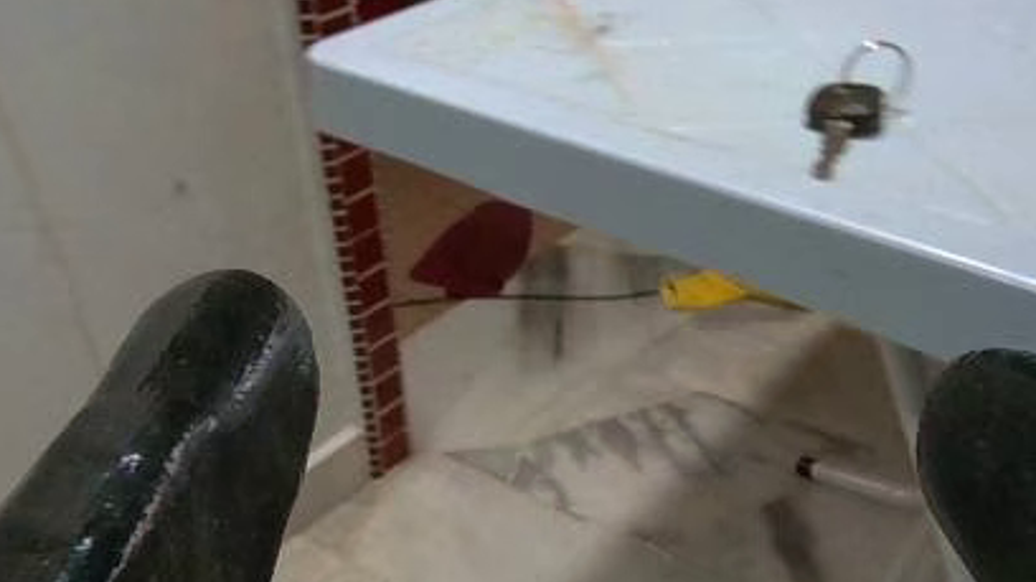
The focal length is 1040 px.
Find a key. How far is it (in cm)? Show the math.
Position in the image: (846, 108)
Edge pixels: (813, 130), (879, 130)
Size in the image = 879 - 813 = 66 px
Real size ≈ 2.8 cm
Depth = focal length × real size / size in the image = 1040 × 2.8 / 66 = 44.1 cm
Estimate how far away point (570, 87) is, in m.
0.498
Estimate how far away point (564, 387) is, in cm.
143.0
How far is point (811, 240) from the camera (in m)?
0.394
